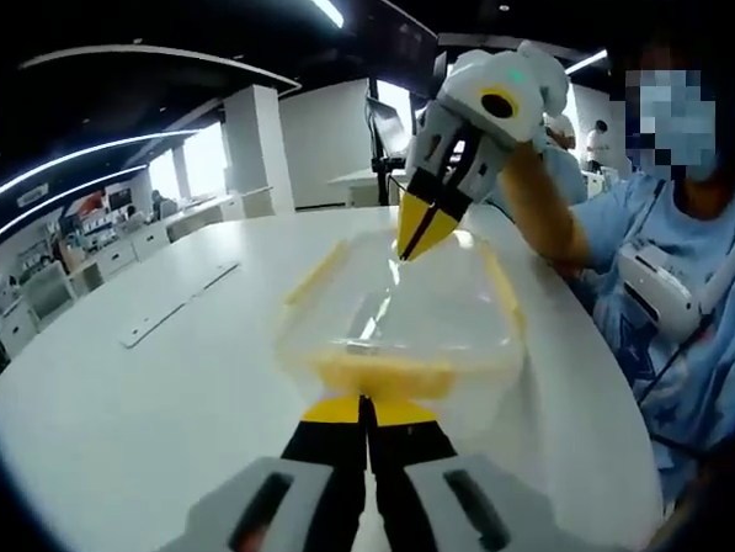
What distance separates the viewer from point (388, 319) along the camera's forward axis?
0.879 feet

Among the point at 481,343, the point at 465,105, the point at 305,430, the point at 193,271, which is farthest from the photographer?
the point at 193,271

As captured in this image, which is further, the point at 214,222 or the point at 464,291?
the point at 214,222

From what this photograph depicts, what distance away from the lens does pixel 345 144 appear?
4.272 meters

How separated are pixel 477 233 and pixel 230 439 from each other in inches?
20.29

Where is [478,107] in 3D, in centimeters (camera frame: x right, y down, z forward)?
(7.5, -11.2, 13.6)

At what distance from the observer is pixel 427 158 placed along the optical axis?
18.1 cm

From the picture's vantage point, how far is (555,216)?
0.279 metres

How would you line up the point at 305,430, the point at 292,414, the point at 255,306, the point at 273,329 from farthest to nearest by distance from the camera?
the point at 255,306
the point at 273,329
the point at 292,414
the point at 305,430

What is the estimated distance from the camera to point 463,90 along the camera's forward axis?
131 mm

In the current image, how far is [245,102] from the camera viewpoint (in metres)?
3.198

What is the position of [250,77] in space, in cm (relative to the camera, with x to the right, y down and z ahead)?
(-183.9, -313.8, 288.8)

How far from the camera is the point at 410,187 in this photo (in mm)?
186

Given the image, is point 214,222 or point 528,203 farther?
point 214,222

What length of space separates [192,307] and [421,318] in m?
0.338

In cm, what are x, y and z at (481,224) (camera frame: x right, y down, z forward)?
(26.0, -11.5, 54.1)

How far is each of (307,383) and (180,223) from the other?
3633mm

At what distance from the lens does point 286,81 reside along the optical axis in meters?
3.419

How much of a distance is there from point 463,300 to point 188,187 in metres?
6.250

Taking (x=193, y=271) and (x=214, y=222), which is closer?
(x=193, y=271)

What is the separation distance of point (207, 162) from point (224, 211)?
2827 mm

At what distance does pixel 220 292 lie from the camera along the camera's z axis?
375 mm

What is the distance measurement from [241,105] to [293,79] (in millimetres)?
1118
